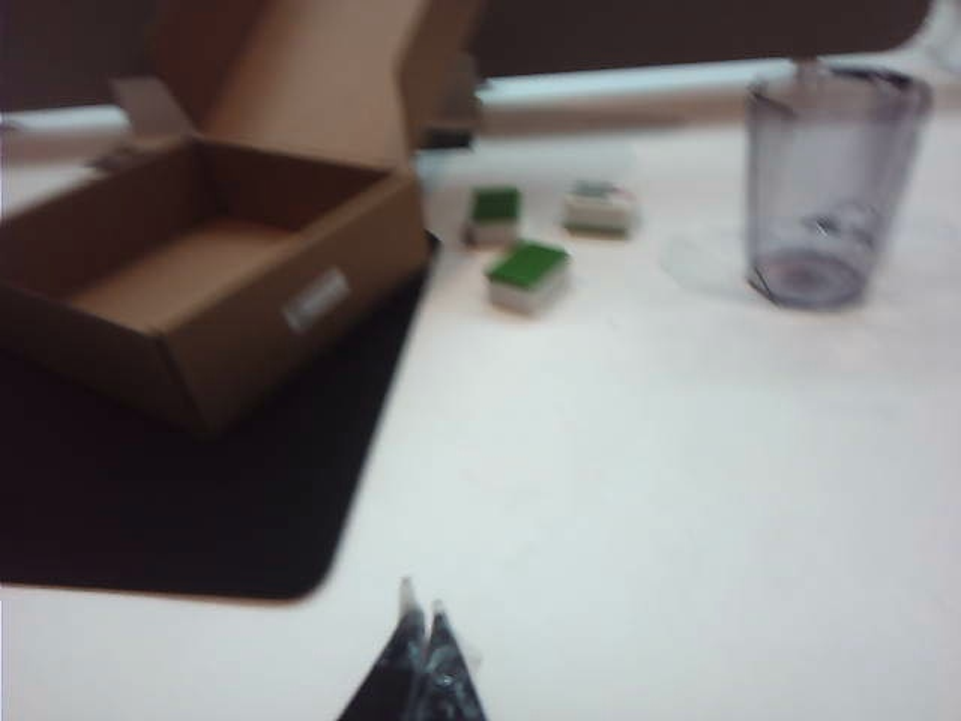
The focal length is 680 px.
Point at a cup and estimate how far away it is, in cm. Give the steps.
Location: (829, 184)
Edge pixels: (816, 310), (843, 68)
Apparent span = sqrt((843 - 816)^2 + (310 - 68)^2) = 244 px
True span: about 12.4 cm
Depth = focal length * true span / apparent span = 680 * 12.4 / 244 = 34.6 cm
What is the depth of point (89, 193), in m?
0.438
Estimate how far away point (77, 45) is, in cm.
71.1
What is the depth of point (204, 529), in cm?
27.8
